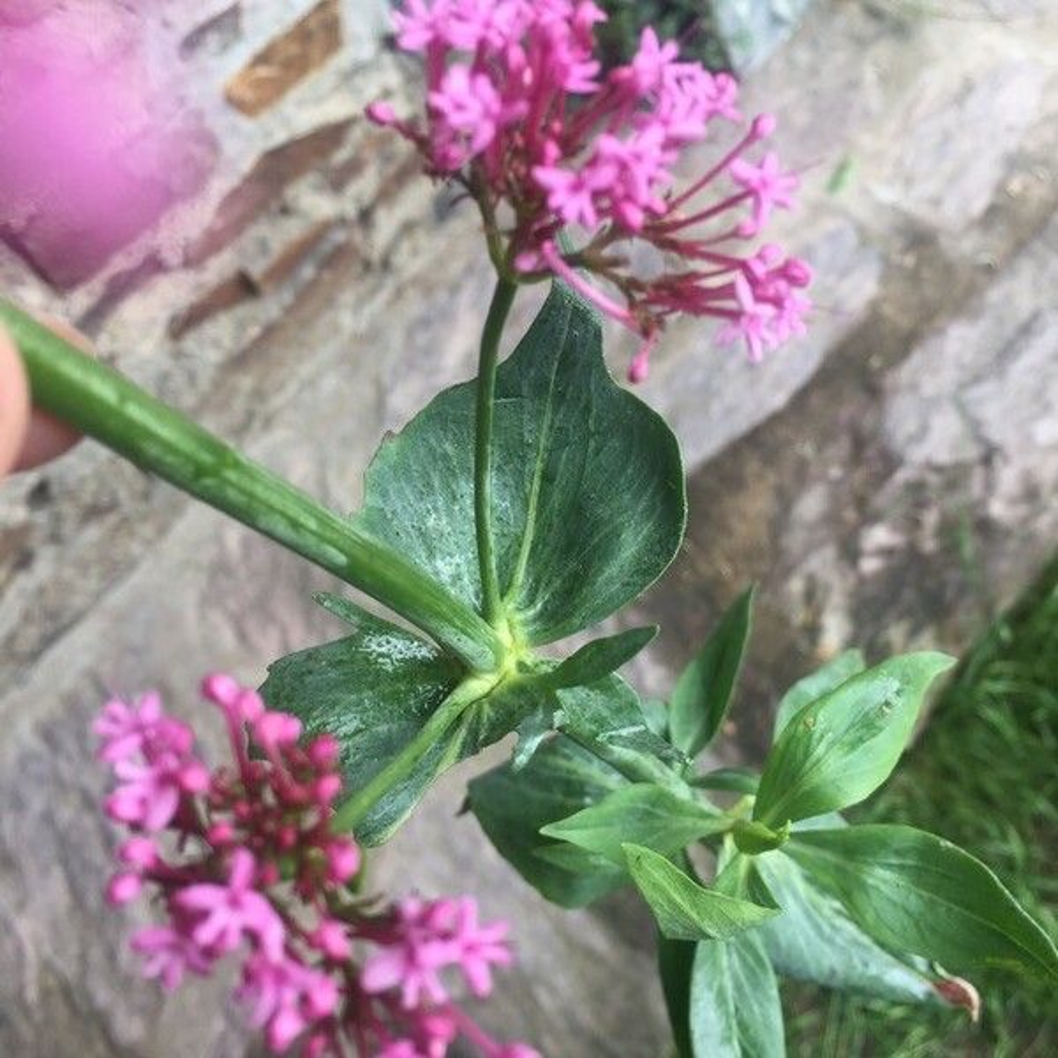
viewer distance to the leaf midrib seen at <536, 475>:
11 inches
